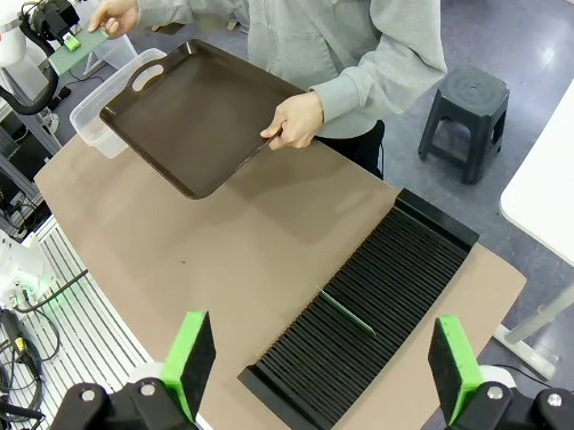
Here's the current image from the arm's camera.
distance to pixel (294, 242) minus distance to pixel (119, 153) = -23cm
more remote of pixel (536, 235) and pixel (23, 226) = pixel (23, 226)
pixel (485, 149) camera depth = 155cm
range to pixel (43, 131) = 192cm
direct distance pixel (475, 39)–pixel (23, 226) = 295cm
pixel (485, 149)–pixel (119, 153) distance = 139cm
